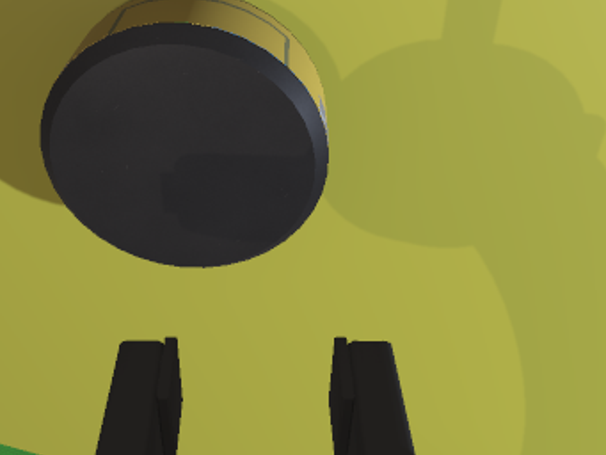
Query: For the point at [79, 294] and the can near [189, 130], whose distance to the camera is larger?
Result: The point at [79, 294]
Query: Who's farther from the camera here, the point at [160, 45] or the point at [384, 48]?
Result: The point at [384, 48]
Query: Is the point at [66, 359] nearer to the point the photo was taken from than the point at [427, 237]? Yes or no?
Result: No
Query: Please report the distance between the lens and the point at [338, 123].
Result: 22.0 cm
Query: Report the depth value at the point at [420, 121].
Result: 22.0 cm
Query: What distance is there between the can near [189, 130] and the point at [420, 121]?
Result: 8.1 cm
